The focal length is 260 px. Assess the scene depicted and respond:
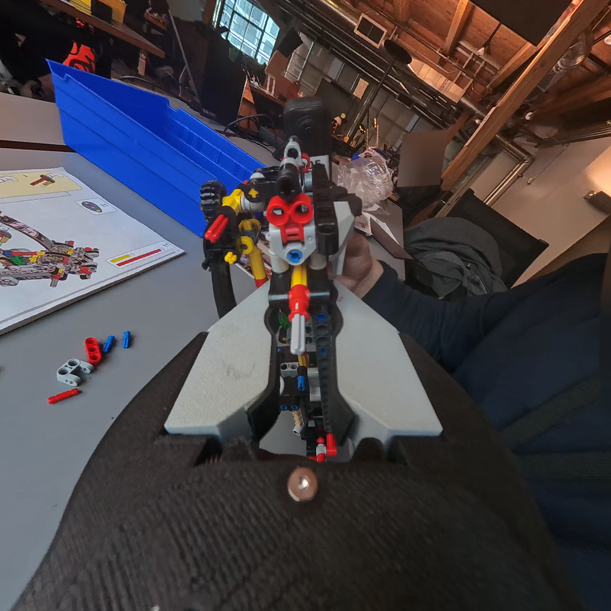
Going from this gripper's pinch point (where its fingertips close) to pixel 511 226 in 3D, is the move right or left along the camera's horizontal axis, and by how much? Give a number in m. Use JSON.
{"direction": "right", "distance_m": 0.874}

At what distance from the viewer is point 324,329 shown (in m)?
0.112

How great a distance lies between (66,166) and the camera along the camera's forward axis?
366mm

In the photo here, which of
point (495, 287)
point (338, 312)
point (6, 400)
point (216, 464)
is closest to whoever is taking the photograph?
point (216, 464)

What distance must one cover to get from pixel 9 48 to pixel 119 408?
8.341 feet

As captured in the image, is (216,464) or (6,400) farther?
(6,400)

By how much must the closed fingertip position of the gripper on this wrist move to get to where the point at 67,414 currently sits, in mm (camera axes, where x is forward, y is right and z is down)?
(21, -160, 89)

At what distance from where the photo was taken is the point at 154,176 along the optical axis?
37.3 centimetres

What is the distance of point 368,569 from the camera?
0.040 metres

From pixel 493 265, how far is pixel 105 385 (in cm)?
119.1

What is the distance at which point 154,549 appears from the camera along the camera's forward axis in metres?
0.042

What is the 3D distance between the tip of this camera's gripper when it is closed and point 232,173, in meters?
0.488

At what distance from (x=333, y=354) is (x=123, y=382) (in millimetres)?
199

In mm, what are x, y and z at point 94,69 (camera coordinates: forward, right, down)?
(1621, -1331, -1490)

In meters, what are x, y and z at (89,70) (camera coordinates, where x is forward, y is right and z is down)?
(1.780, -1.499, -1.634)

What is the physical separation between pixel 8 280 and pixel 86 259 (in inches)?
2.50

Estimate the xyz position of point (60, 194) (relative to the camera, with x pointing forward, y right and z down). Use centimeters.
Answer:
(31.3, -29.9, -13.5)

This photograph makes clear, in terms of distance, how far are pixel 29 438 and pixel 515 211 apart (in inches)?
256.92

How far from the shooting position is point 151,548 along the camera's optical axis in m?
0.042

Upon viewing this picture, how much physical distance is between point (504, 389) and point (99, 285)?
16.04 inches

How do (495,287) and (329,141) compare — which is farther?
(495,287)

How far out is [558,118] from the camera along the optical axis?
4.607 m

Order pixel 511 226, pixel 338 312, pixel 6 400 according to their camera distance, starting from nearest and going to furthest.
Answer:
pixel 338 312 → pixel 6 400 → pixel 511 226

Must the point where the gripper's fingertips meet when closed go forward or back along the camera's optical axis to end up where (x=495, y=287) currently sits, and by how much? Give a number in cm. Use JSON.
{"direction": "forward", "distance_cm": 82.1}

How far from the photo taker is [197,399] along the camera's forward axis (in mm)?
70

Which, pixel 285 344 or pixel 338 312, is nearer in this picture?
pixel 338 312

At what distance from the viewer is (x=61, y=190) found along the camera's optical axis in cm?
31.9
